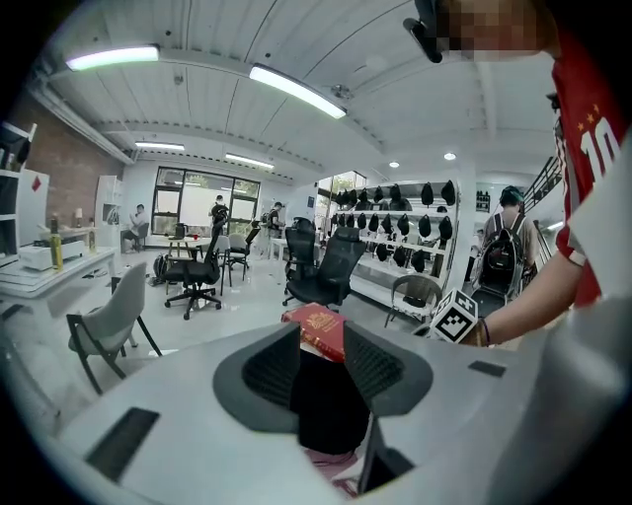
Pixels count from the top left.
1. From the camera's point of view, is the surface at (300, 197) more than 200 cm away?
Yes
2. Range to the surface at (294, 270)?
180 cm
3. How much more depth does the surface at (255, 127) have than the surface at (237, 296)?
40 cm
